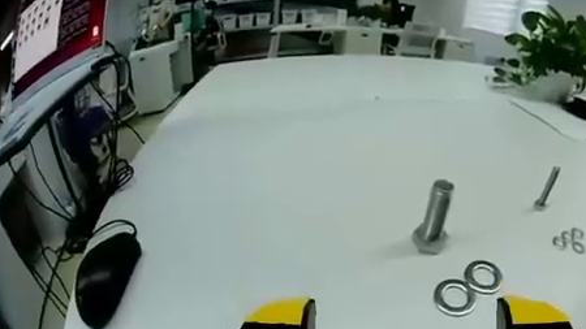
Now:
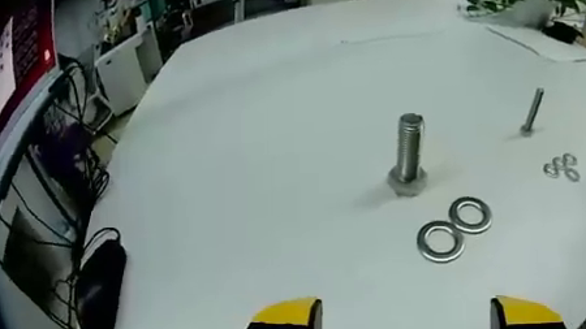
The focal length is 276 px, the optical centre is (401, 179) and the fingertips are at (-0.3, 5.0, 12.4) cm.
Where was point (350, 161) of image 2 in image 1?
[378, 215]
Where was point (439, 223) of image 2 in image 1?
[455, 281]
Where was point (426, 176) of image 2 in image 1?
[447, 238]
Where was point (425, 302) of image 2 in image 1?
out of view
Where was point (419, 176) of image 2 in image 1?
[442, 237]
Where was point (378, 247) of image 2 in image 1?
[397, 296]
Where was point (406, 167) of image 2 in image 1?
[432, 227]
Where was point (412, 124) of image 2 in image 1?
[443, 189]
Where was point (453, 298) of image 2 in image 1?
out of view
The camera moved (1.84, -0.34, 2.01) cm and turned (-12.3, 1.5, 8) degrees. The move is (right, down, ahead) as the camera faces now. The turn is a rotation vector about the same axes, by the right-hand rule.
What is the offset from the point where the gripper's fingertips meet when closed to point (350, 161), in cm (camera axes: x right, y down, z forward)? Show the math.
Same point in image 1: (378, 215)
Lens distortion: small
Without the rotation = (378, 215) rotated by (12.3, -1.5, -8) degrees = (372, 159)
Shift in x = 372 - 350 = 22 px
Pixels from centre = 372 - 401 = -29 px
Depth = (focal length * move right - pixels from centre * move ahead) / shift = (276 * 1.84 - (-29) * 2.01) / 22 = (507.84 - (-58.29)) / 22 = 566.13 / 22 = 25.7 cm
Right of the camera = (x - centre x) * depth / focal length = (350 - 401) * 25.7 / 276 = -4.7 cm
Down from the camera = (y - centre y) * depth / focal length = (161 - 179) * 25.7 / 276 = -1.7 cm
From the fingertips = (right, down, depth) - fingertips = (-4.7, -1.7, 25.7) - (-0.3, 5.0, 12.4) = (-4.4, -6.7, 13.3) cm
If I closed now, would that point be between the fingertips? no
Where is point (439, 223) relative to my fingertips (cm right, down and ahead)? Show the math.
Same point in image 1: (455, 281)
Lens distortion: too large to triangulate
Depth by eye ~ 21.5 cm
Right of the camera = (x - centre x) * depth / focal length = (439 - 401) * 21.5 / 276 = 3.0 cm
Down from the camera = (y - centre y) * depth / focal length = (223 - 179) * 21.5 / 276 = 3.4 cm
From the fingertips = (right, down, depth) - fingertips = (3.0, 3.4, 21.5) - (-0.3, 5.0, 12.4) = (3.3, -1.6, 9.1) cm
If I closed now, would that point be between the fingertips? no
